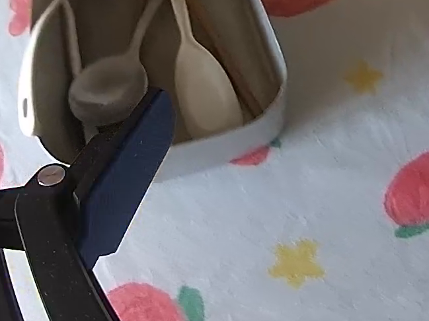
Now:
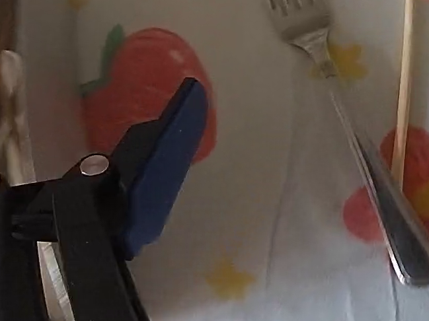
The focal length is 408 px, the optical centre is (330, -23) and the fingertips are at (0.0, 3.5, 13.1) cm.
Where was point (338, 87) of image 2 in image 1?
out of view
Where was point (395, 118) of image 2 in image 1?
out of view
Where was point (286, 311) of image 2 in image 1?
[406, 101]
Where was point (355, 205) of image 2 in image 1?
out of view
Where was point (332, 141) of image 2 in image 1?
out of view
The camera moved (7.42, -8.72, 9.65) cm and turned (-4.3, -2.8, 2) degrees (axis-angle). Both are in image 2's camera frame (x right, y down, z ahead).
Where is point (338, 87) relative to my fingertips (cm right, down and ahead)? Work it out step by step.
Same point in image 1: out of view, so can't triangulate
Estimated depth ≈ 18.1 cm
Right of the camera = (x - centre x) · depth / focal length = (338 - 330) · 18.1 / 408 = 0.4 cm
Down from the camera = (y - centre y) · depth / focal length = (87 - (-23)) · 18.1 / 408 = 4.9 cm
From the fingertips = (right, down, depth) - fingertips = (0.4, 4.9, 18.1) - (0.0, 3.5, 13.1) = (0.4, 1.4, 5.0) cm
Would closing now pinch that exact spot? no
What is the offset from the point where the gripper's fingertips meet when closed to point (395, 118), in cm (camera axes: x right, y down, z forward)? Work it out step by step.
Same point in image 1: out of view, so can't triangulate
Estimated depth ≈ 17.4 cm
Right of the camera ≈ 2.9 cm
Down from the camera ≈ 6.4 cm
From the fingertips = (right, down, depth) - fingertips = (2.9, 6.4, 17.4) - (0.0, 3.5, 13.1) = (2.9, 2.9, 4.3) cm
Would closing now pinch that exact spot? no
